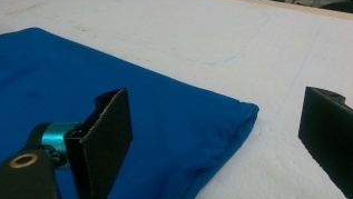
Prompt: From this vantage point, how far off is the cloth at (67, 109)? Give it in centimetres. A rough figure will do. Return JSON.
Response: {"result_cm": 24}

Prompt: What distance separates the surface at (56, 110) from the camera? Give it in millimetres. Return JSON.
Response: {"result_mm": 236}

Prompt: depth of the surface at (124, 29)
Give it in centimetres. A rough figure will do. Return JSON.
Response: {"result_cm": 37}

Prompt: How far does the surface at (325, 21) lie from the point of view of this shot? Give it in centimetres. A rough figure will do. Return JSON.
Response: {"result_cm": 33}

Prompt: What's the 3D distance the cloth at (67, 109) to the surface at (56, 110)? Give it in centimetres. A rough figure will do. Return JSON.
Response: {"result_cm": 1}

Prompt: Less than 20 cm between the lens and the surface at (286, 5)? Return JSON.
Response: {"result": false}

